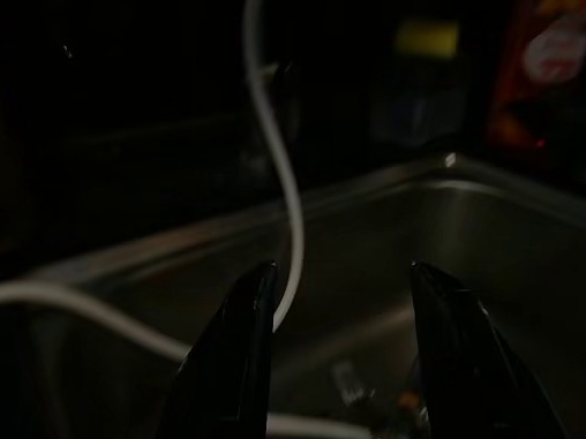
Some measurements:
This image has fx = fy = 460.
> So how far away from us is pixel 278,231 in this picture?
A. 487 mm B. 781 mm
A
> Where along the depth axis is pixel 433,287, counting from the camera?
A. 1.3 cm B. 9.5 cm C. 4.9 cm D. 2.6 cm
B
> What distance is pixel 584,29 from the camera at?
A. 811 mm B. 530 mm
B
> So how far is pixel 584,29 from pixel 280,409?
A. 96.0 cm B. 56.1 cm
B
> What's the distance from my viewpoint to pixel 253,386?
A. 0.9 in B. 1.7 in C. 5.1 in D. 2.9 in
D
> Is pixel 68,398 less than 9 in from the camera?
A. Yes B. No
B
